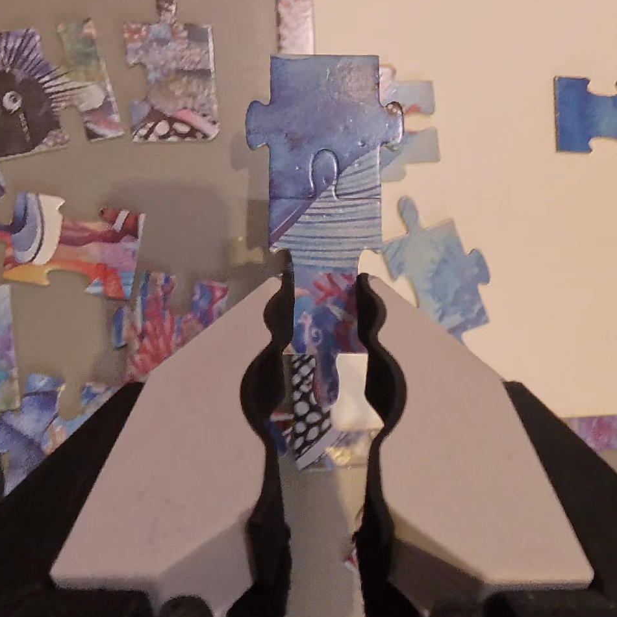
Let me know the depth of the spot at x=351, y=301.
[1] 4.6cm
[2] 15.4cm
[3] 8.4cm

[2] 15.4cm

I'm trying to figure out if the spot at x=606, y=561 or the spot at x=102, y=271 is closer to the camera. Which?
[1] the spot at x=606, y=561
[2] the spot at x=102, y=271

[1] the spot at x=606, y=561

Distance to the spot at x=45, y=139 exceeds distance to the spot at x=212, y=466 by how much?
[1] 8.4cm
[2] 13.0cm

[2] 13.0cm

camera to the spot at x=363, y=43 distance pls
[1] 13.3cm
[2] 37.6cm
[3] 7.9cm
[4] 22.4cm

[4] 22.4cm

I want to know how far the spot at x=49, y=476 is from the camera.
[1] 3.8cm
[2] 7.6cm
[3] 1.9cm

[2] 7.6cm

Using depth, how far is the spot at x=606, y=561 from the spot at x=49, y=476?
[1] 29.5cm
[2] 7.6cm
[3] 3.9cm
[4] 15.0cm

[2] 7.6cm

